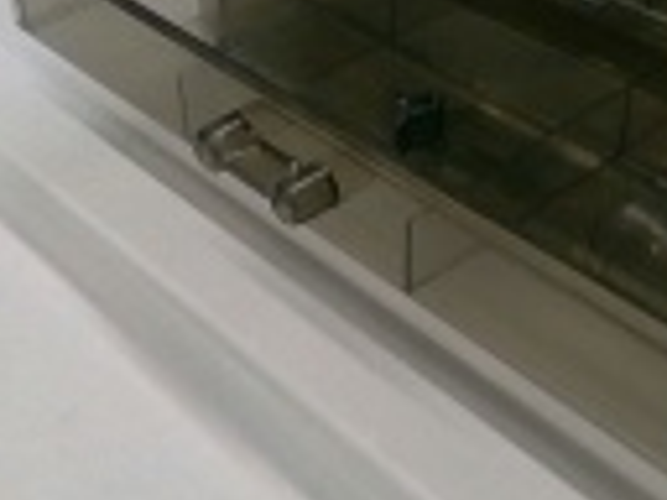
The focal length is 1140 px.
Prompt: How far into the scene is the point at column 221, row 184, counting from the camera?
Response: Around 314 millimetres

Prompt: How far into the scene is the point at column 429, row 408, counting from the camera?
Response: Around 248 millimetres

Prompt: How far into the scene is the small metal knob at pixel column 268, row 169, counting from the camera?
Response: Around 231 millimetres

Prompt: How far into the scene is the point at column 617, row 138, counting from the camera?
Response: Around 262 millimetres

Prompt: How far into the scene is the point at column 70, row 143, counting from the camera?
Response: Around 326 millimetres

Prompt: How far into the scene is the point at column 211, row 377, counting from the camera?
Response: Around 252 millimetres

